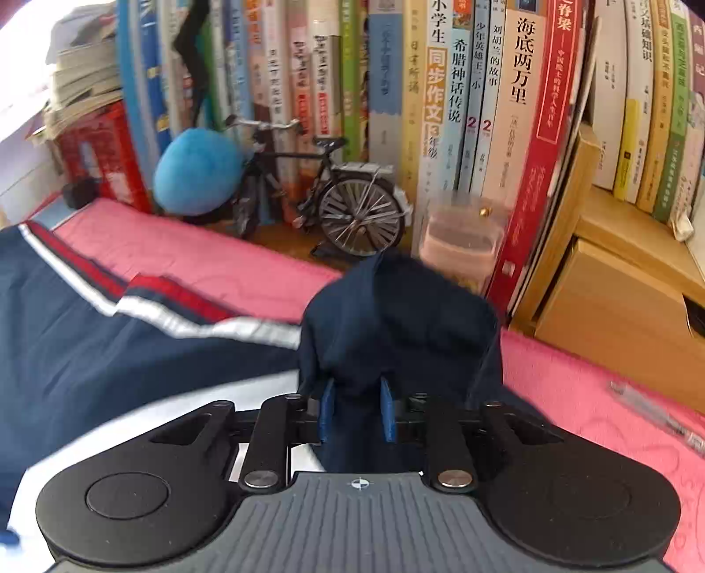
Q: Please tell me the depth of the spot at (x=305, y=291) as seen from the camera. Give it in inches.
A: The distance from the camera to the spot at (x=305, y=291) is 8.6 inches.
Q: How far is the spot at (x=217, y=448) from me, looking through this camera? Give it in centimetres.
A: From the viewpoint of this photo, the spot at (x=217, y=448) is 6.6 centimetres away.
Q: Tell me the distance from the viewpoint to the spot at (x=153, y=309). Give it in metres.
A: The depth of the spot at (x=153, y=309) is 0.188 metres.
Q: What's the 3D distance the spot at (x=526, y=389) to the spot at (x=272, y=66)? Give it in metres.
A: The spot at (x=526, y=389) and the spot at (x=272, y=66) are 0.269 metres apart.
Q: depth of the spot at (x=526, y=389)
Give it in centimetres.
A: In this image, the depth of the spot at (x=526, y=389) is roughly 16.7 centimetres.
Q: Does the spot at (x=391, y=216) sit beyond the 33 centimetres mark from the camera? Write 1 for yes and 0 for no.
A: 0
